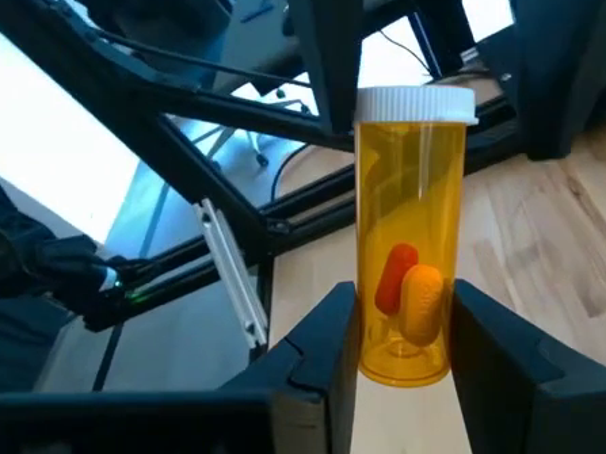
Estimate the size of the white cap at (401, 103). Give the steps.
Actual size ≈ 2.5 cm
Endpoints: (358, 102), (475, 105)
Size in the image = sqrt((475 - 358)^2 + (105 - 102)^2) = 117 px
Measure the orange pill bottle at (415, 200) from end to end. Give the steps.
Actual size ≈ 6.3 cm
Endpoints: (415, 87), (415, 385)
Size in the image = 385 - 87 = 298 px
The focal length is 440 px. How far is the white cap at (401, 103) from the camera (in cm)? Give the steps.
Depth = focal length * actual size / size in the image = 440 * 2.5 / 117 = 9.4 cm
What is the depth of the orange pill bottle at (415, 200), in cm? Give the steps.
Depth = focal length * actual size / size in the image = 440 * 6.3 / 298 = 9.3 cm
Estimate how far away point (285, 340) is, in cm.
7.3
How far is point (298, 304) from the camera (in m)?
0.435
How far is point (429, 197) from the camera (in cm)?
9.2
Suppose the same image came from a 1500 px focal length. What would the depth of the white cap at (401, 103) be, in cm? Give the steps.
Depth = focal length * actual size / size in the image = 1500 * 2.5 / 117 = 32.1 cm
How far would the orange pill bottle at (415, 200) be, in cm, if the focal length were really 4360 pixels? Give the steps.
Depth = focal length * actual size / size in the image = 4360 * 6.3 / 298 = 92.2 cm
